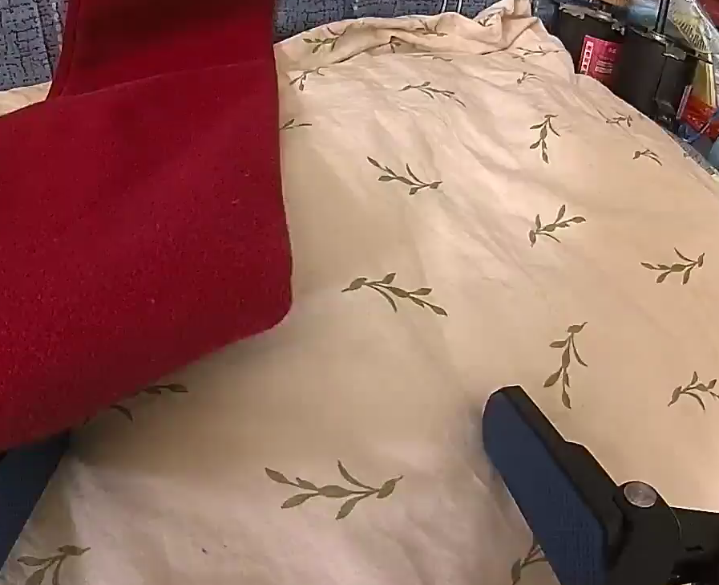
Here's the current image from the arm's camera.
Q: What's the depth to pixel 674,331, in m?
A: Close to 0.137 metres.
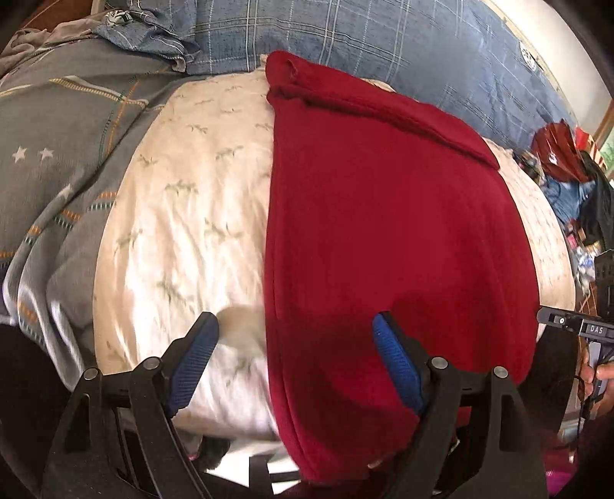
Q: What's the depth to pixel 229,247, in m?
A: Close to 0.130 metres.
